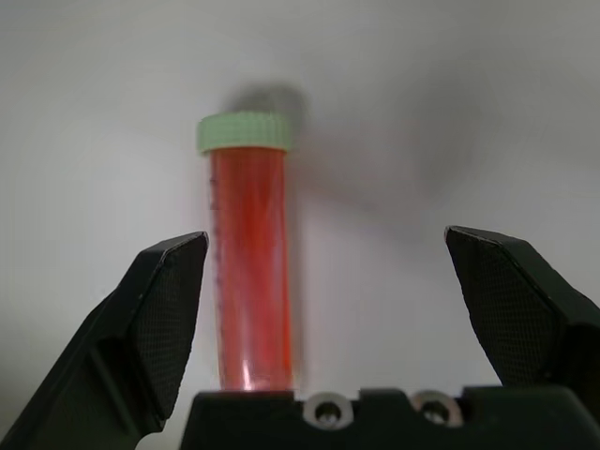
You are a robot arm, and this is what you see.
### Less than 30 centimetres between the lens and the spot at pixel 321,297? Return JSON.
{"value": true}

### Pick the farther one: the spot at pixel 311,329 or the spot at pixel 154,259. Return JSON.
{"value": "spot at pixel 311,329"}

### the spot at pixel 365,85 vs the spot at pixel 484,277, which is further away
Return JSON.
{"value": "spot at pixel 365,85"}

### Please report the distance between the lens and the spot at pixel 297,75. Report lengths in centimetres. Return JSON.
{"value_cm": 13.8}

